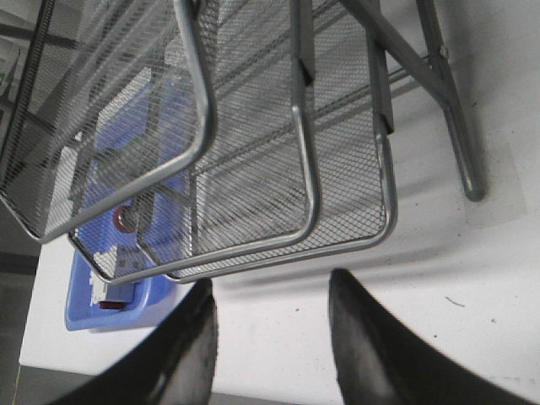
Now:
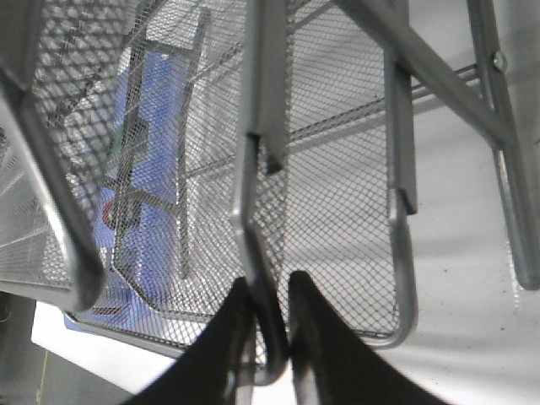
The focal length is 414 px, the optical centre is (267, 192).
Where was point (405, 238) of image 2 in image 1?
[386, 150]
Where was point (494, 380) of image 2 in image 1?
[456, 273]
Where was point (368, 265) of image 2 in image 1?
[362, 213]
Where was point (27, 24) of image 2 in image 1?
moved
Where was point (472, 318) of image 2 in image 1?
[438, 233]
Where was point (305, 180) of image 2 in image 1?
hidden
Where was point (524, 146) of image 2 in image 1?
[465, 109]
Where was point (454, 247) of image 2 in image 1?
[422, 187]
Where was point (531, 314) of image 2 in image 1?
[477, 219]
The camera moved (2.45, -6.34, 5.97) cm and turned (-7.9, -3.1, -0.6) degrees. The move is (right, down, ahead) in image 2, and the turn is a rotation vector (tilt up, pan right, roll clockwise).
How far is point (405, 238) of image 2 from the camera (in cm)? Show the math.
Match in image 1: (386, 150)
Lens distortion: small
With the camera's turn undone = (386, 150) rotated by (7.9, 3.1, 0.6) degrees = (415, 91)
Parallax in y = 91 - 238 = -147 px
Pixels from centre = 91 - 192 = -101 px
Depth = (focal length · move down - pixels from centre · move ahead) / parallax = (414 · (-6.34) - (-101) · 5.97) / (-147) = (-2624.76 - (-602.97)) / (-147) = -2021.79 / (-147) = 13.8 cm
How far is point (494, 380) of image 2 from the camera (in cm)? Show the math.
Match in image 1: (456, 273)
Lens distortion: small
With the camera's turn undone = (456, 273) rotated by (7.9, 3.1, 0.6) degrees = (480, 218)
Parallax in y = 218 - 380 = -162 px
Pixels from centre = 218 - 192 = 26 px
Depth = (focal length · move down - pixels from centre · move ahead) / parallax = (414 · (-6.34) - 26 · 5.97) / (-162) = (-2624.76 - 155.22) / (-162) = -2779.98 / (-162) = 17.2 cm
